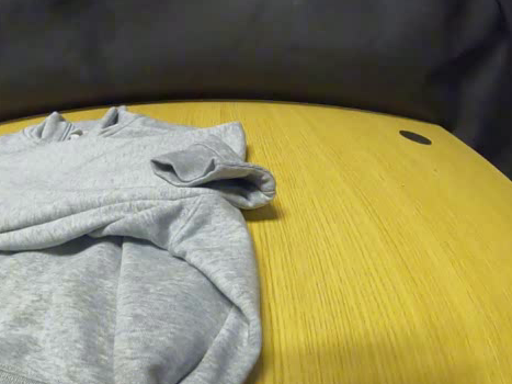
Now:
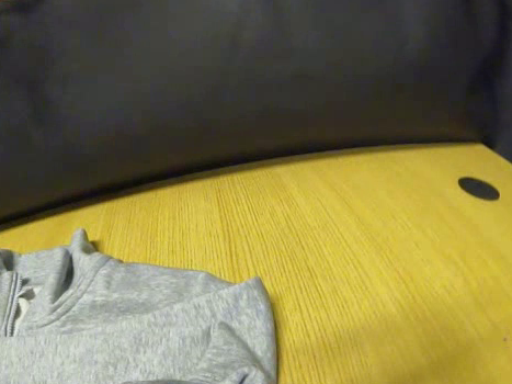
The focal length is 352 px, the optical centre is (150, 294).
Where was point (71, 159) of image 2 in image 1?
[123, 73]
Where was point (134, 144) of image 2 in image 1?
[169, 70]
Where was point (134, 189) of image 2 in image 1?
[160, 102]
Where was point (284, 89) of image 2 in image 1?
[281, 55]
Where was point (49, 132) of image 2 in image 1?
[113, 52]
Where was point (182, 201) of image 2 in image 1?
[194, 109]
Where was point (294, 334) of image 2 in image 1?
[252, 156]
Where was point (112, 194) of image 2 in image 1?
[144, 102]
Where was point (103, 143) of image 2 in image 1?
[148, 66]
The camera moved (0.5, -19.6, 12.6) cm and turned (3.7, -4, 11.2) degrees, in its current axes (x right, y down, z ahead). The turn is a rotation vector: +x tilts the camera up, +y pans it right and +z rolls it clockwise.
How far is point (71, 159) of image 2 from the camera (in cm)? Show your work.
In image 1: (123, 73)
Lens distortion: too large to triangulate
Estimated depth ≈ 39.7 cm
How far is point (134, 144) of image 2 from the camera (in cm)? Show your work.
In image 1: (169, 70)
Lens distortion: too large to triangulate
Estimated depth ≈ 38.3 cm
